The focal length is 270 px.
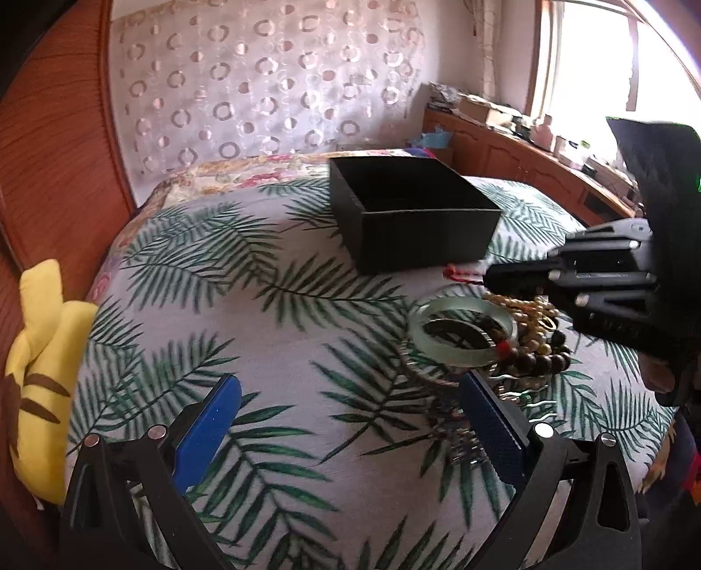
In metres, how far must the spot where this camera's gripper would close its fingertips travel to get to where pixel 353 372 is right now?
0.028

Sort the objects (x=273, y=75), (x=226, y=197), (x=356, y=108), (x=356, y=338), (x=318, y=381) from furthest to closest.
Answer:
(x=356, y=108) → (x=273, y=75) → (x=226, y=197) → (x=356, y=338) → (x=318, y=381)

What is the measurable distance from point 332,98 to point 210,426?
85.34 inches

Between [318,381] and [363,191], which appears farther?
[363,191]

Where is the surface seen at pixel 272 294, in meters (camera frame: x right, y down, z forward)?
(-0.058, -0.003, 0.196)

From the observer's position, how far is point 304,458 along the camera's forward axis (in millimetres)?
120

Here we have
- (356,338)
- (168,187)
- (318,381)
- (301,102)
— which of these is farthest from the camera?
(301,102)

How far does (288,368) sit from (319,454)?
0.055 meters

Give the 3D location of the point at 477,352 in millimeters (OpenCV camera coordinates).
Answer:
(69, 29, 133)

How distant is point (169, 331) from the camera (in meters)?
0.167

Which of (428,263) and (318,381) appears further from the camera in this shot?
(428,263)

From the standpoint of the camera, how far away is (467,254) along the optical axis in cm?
22.0

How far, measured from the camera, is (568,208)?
97.5 cm

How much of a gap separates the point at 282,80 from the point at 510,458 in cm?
214.7

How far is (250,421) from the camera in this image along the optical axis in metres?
0.131

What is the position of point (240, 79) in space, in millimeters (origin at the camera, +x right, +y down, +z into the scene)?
(-764, -1523, 1289)

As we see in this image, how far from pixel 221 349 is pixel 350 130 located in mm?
2147

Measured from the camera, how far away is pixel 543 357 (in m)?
0.142

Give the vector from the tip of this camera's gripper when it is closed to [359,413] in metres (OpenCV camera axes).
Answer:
(0.005, 0.028, 0.009)

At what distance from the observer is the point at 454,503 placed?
4.03 inches

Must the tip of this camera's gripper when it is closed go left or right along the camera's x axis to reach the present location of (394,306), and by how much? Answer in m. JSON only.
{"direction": "right", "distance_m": 0.032}

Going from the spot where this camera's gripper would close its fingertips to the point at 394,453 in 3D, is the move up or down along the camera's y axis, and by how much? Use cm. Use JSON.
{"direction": "down", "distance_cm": 4.6}

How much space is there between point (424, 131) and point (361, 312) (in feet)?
7.675

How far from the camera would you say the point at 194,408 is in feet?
0.261

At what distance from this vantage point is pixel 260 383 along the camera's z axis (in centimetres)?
14.8

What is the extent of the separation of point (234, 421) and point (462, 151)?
2053 mm

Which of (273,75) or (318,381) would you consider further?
(273,75)
